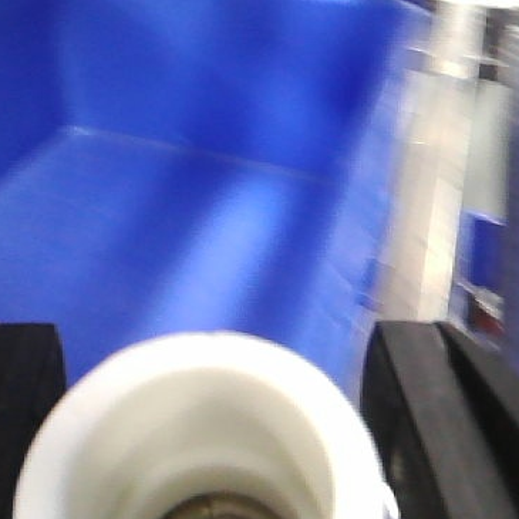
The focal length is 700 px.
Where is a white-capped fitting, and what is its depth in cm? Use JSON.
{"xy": [228, 420], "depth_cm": 10.5}
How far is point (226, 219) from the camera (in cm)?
54.1
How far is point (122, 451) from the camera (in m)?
0.092
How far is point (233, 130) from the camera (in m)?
0.598
